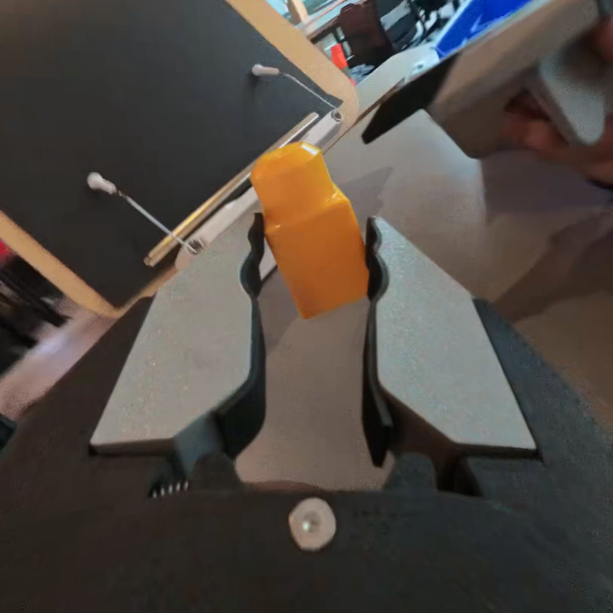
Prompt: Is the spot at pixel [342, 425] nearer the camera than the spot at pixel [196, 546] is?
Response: No

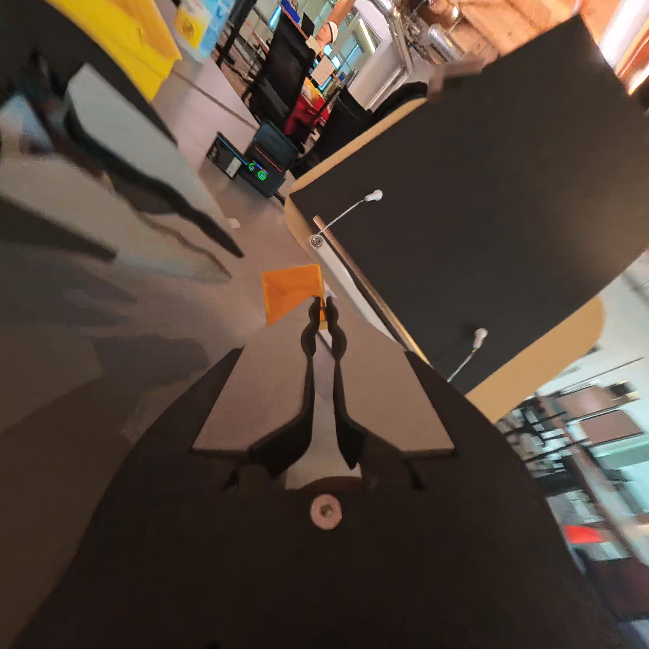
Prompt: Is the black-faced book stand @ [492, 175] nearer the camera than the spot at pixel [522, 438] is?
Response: Yes

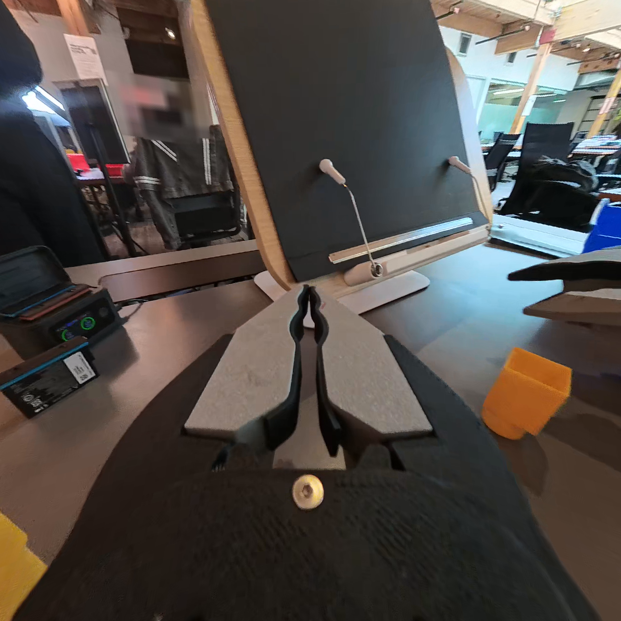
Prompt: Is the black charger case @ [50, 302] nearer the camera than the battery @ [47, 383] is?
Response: No

